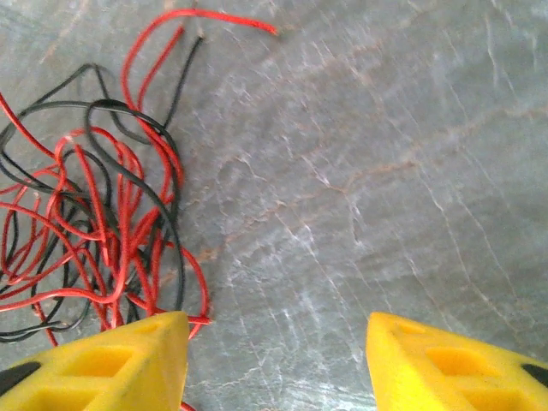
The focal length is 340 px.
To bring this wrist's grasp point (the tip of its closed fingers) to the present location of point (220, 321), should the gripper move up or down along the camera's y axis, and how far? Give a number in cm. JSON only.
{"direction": "down", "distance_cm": 2.7}

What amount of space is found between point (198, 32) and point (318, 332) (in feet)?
0.60

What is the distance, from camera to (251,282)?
0.17m

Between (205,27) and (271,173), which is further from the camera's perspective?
(205,27)

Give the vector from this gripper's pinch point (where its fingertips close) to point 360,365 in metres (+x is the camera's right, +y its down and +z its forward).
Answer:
(0.033, 0.031, 0.042)

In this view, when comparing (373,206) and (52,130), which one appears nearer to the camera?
(373,206)

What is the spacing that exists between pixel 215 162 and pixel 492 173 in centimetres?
13.1

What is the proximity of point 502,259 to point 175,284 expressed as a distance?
6.37 inches

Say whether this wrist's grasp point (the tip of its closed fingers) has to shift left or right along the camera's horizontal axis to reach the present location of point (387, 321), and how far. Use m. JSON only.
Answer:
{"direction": "right", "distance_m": 0.027}

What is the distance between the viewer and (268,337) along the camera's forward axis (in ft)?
0.52

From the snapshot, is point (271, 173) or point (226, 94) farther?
point (226, 94)

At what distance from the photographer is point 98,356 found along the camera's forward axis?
7.1cm

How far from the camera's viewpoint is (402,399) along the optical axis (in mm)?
69

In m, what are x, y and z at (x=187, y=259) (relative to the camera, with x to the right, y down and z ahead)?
(-0.050, 0.031, 0.185)

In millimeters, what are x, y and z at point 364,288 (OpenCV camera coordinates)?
(36, 35, 137)

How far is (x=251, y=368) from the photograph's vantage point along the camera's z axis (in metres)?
0.16

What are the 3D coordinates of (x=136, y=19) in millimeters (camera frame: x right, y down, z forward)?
(-101, -132, 239)

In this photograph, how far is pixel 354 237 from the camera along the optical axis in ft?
0.46

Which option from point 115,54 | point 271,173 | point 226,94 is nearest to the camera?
point 271,173

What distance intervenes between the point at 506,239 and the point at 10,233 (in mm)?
396

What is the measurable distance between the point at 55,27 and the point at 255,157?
27.5 centimetres

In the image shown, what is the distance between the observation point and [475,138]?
4.71 inches

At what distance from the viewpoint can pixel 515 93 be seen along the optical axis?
0.11m

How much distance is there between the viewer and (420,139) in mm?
129

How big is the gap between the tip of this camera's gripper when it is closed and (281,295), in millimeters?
65

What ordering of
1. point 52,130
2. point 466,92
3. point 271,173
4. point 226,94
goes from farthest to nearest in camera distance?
point 52,130 > point 226,94 > point 271,173 > point 466,92
